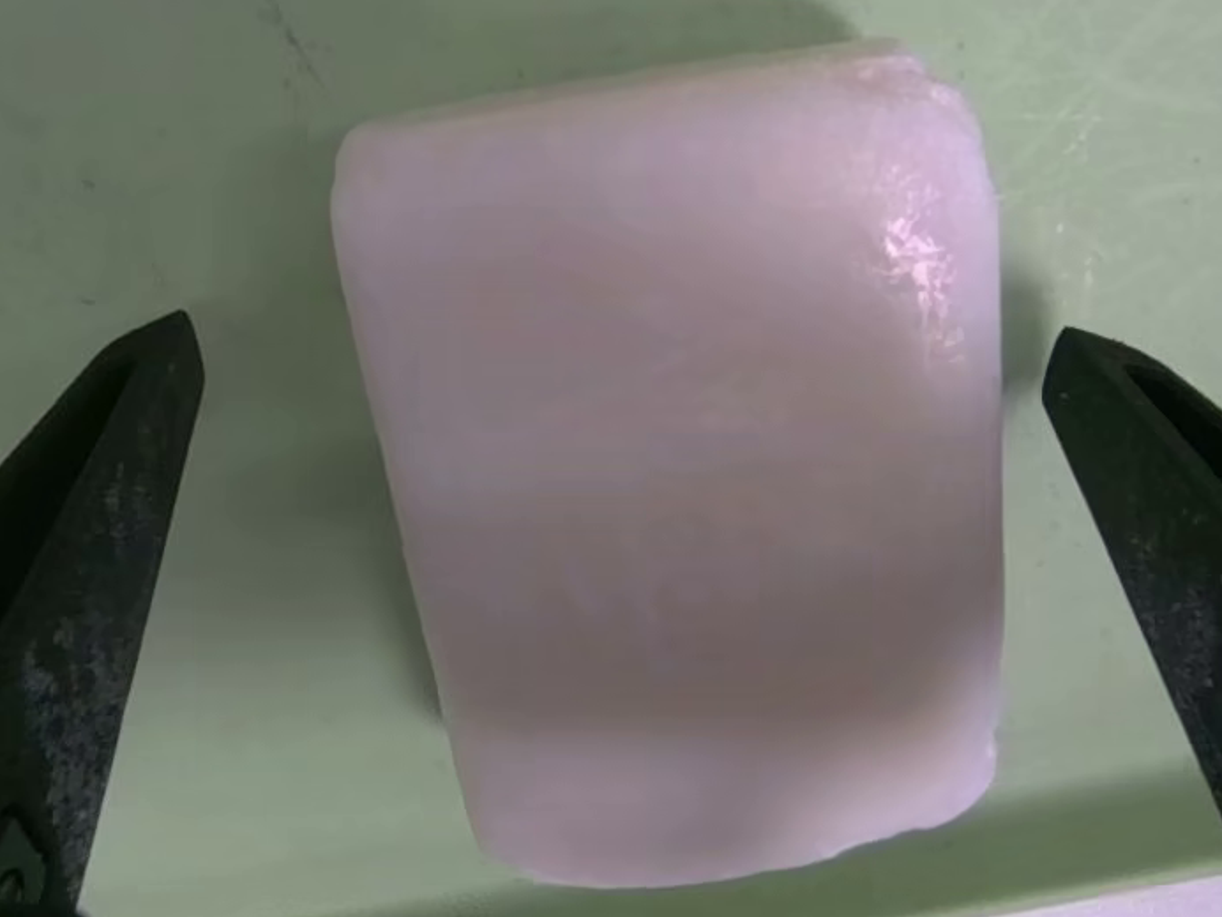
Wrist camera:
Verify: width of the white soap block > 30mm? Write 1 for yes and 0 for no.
1
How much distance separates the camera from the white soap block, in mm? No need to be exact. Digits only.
100
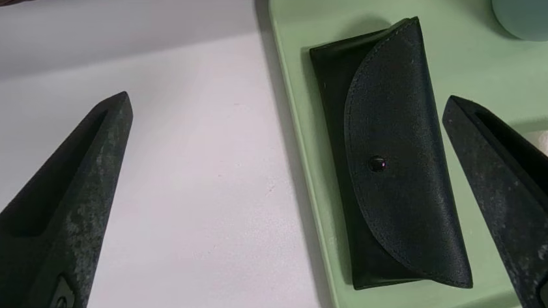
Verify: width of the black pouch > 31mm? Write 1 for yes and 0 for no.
1
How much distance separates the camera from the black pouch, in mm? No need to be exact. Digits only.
263
